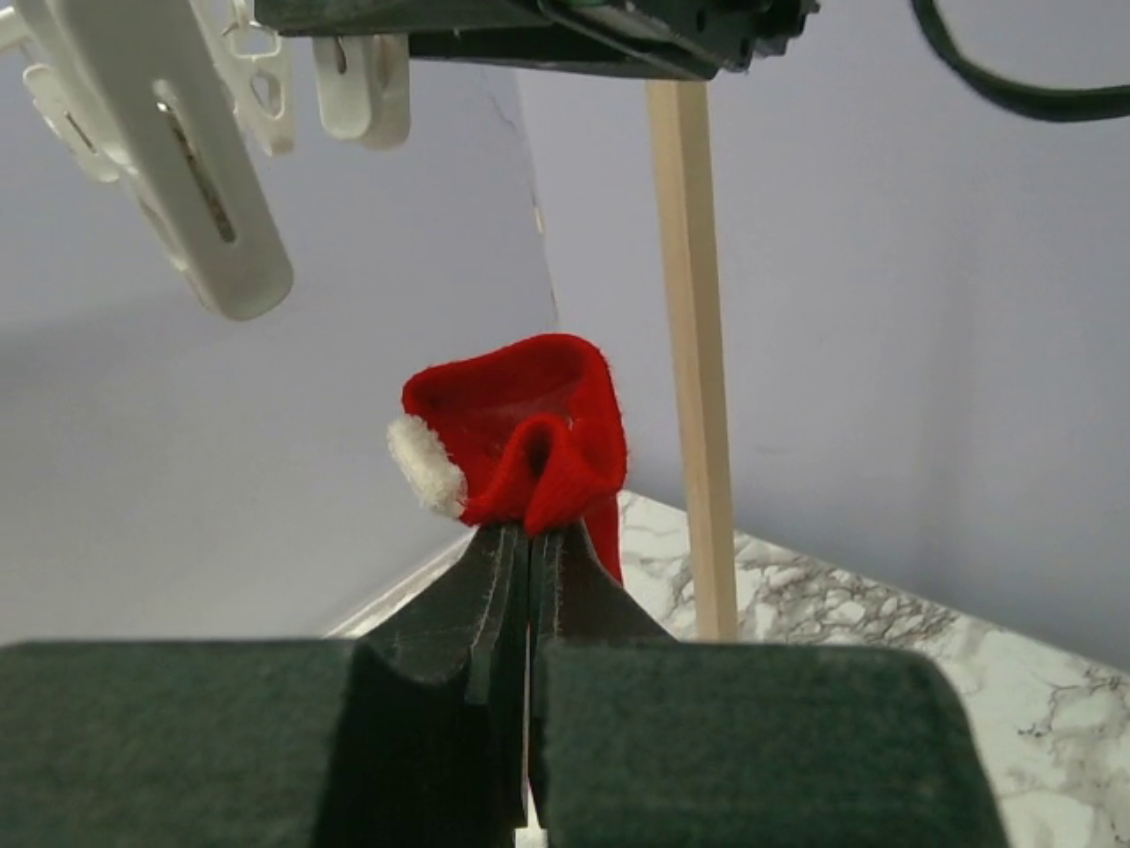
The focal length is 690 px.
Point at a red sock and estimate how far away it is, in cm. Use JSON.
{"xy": [558, 469], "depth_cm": 11.7}
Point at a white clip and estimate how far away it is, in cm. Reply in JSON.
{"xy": [359, 69], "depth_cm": 14.7}
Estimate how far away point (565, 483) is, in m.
0.115
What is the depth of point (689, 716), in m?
0.032
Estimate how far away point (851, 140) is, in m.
0.495
